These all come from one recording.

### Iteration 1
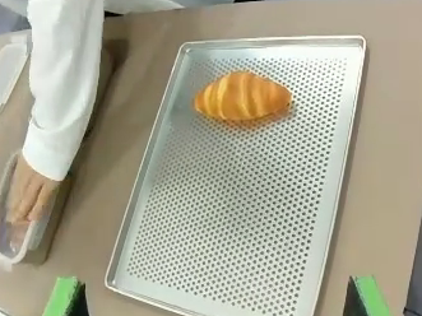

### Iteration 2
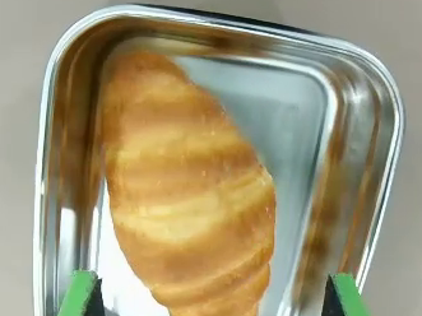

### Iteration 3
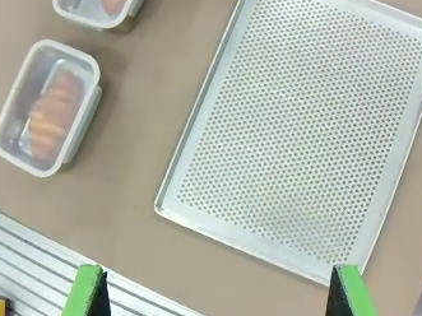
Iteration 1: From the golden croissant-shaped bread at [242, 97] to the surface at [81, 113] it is 22.1 centimetres.
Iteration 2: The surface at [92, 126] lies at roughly 19.7 centimetres from the camera.
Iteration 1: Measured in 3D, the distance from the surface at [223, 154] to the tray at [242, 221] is 10.3 centimetres.
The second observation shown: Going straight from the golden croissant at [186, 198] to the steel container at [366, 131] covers 7.5 centimetres.
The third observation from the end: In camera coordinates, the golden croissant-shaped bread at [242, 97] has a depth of 60.6 centimetres.
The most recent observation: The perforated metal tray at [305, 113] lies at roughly 64.0 centimetres from the camera.
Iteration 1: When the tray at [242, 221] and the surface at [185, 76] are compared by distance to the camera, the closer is the tray at [242, 221].
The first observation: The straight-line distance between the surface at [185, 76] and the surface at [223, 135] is 13.6 centimetres.
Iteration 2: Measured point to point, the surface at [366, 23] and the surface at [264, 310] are 15.1 centimetres apart.
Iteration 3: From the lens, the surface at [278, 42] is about 65.6 centimetres away.
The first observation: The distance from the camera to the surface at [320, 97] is 60.0 centimetres.
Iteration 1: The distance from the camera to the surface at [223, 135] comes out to 65.2 centimetres.
